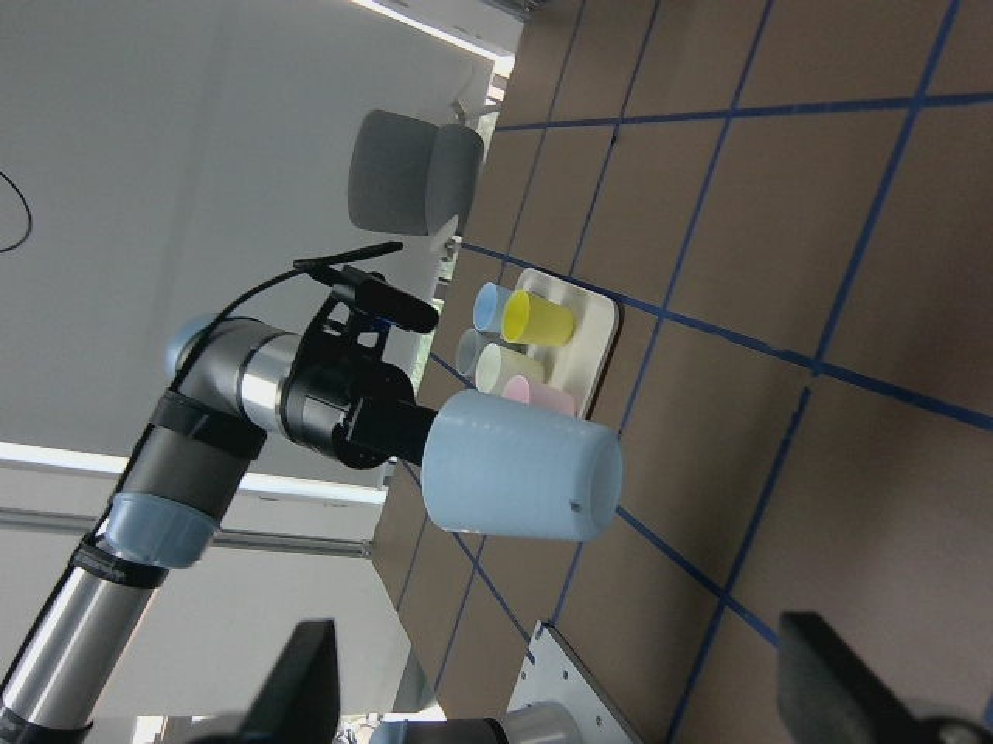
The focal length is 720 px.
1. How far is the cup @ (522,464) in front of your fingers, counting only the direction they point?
197 mm
